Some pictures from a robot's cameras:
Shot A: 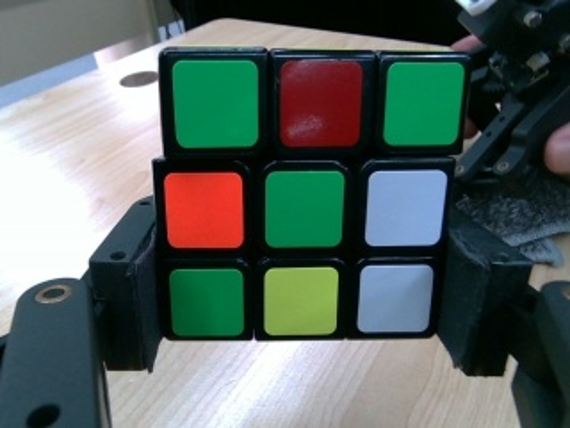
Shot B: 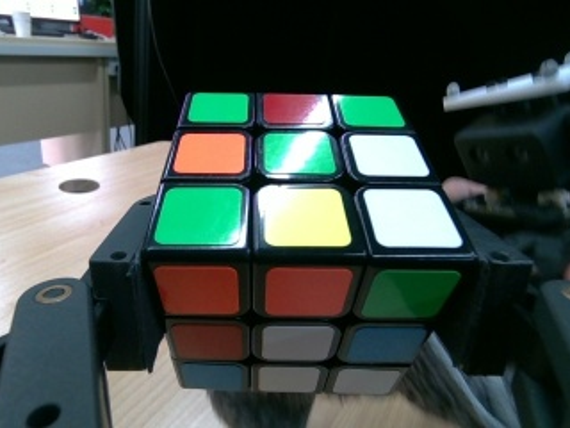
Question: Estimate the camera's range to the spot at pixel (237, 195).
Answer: 80 millimeters

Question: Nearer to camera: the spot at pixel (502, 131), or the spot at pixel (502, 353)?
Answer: The spot at pixel (502, 353)

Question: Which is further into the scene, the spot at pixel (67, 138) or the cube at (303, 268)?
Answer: The spot at pixel (67, 138)

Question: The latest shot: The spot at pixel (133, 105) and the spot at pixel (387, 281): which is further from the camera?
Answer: The spot at pixel (133, 105)

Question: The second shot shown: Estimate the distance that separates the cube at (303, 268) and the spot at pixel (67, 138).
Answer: 1965 millimeters

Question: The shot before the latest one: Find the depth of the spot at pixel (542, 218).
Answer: 248 millimeters

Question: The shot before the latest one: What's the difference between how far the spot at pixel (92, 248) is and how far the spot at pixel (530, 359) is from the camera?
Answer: 164 millimeters

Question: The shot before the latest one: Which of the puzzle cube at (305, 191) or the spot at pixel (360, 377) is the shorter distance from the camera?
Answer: The puzzle cube at (305, 191)

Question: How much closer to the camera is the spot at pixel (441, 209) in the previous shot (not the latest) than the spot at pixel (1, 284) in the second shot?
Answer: 206 millimeters

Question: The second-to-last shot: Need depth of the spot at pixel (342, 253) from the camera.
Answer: 85 millimeters

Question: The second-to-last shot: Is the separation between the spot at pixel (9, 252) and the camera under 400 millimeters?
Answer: Yes

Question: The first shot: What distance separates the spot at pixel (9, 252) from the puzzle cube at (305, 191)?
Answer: 241 millimeters

